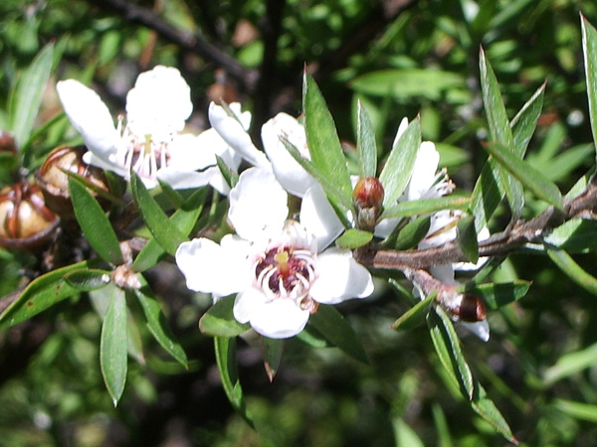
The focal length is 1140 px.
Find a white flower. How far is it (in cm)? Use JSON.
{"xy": [274, 259], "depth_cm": 8.9}
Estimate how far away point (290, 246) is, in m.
0.090
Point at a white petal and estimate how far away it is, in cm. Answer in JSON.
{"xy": [283, 156], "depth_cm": 8.6}
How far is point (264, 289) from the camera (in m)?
0.088
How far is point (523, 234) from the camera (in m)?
0.084
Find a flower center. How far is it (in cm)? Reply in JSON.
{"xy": [287, 275], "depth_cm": 9.0}
